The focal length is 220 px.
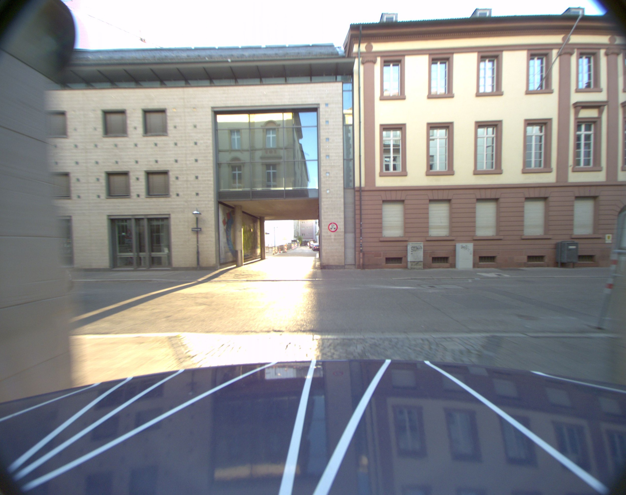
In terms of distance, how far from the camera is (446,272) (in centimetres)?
1214

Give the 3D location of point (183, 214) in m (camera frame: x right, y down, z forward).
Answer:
(-7.75, -2.10, 13.07)

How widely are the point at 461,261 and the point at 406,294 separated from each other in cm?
684

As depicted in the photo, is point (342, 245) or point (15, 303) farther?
point (342, 245)

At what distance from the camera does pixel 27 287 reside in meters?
1.19

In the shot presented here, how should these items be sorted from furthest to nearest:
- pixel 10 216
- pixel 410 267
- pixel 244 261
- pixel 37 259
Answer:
1. pixel 244 261
2. pixel 410 267
3. pixel 37 259
4. pixel 10 216

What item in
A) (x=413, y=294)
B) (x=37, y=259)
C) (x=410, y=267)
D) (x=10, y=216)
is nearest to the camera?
(x=10, y=216)

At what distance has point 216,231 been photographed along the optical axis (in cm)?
1305

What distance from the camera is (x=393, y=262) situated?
13015 mm

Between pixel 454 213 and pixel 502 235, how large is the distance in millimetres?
3069

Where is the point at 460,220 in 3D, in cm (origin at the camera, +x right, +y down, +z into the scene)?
(842, -171, 1267)

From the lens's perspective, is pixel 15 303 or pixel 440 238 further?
pixel 440 238

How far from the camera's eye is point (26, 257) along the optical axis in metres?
1.20

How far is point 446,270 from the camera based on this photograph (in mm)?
12759

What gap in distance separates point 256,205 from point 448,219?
472 inches

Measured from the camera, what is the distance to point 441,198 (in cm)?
1264

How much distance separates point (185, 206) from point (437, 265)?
600 inches

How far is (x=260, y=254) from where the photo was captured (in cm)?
2293

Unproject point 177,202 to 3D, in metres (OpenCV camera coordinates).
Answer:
(-8.33, -2.88, 13.40)

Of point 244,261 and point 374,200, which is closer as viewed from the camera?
point 374,200

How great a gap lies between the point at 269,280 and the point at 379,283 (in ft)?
17.4

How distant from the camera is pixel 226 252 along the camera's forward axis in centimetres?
1447

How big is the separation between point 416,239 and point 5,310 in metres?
13.9
